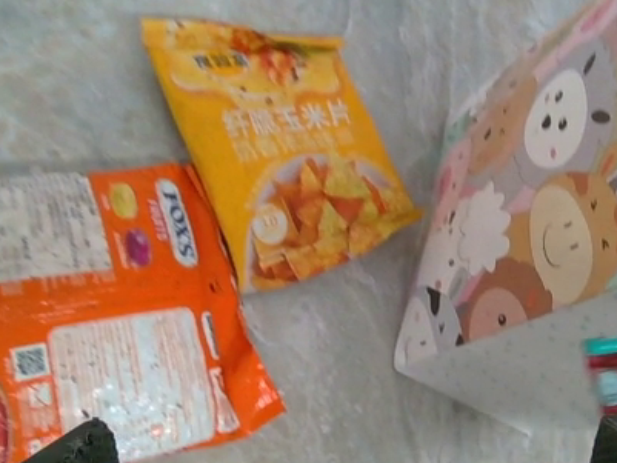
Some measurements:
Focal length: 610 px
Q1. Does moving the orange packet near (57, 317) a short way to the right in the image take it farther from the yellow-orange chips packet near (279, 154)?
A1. no

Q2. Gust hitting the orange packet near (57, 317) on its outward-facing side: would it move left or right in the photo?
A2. right

